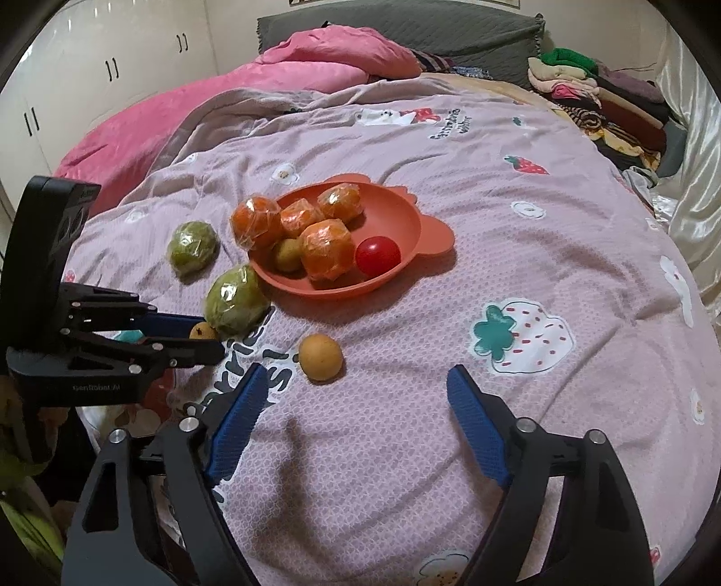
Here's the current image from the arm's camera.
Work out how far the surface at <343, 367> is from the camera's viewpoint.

The depth is 15.6 cm.

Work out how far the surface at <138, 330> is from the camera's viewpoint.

The depth is 15.2 cm.

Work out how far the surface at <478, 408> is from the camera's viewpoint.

The depth is 8.2 cm.

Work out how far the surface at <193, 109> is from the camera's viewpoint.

The depth is 33.8 cm.

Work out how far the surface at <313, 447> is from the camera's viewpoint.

The depth is 12.8 cm.

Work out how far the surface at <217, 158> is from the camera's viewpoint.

The depth is 33.0 cm.

